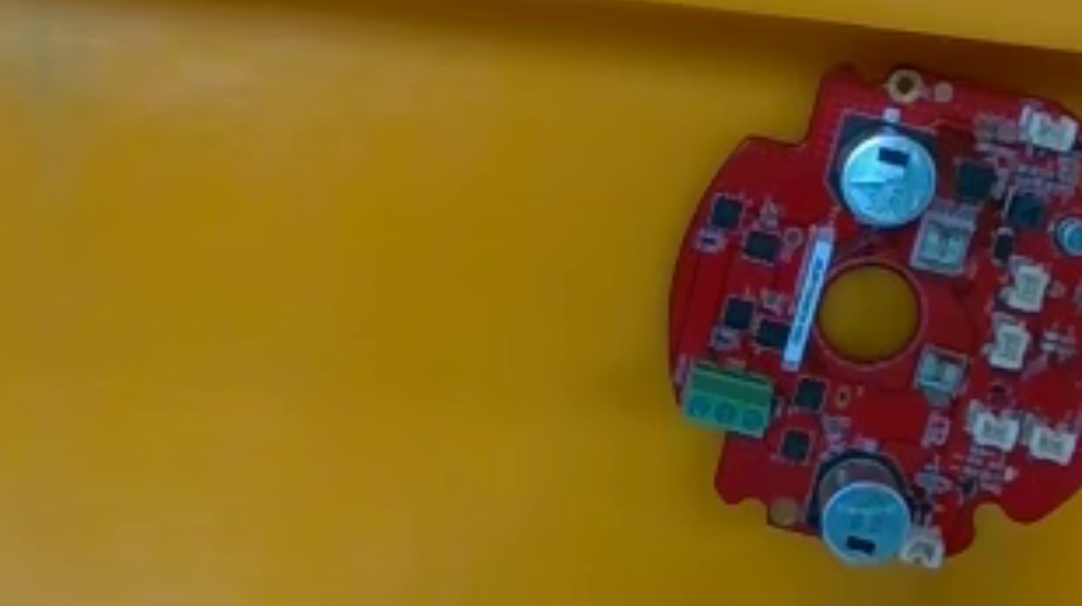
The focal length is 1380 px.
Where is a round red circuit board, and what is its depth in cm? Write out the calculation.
Location: (1038, 331)
Opposite edges: (859, 563), (967, 85)
Size in pixels = sqrt((967 - 859)^2 + (563 - 85)^2) = 490 px
Real size: about 8.8 cm
Distance from the camera = focal length * real size / size in pixels = 1380 * 8.8 / 490 = 24.8 cm
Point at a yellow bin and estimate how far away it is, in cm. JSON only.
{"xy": [236, 387], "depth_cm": 26.0}
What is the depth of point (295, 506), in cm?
26.8
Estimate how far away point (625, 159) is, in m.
0.25
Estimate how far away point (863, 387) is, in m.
0.26
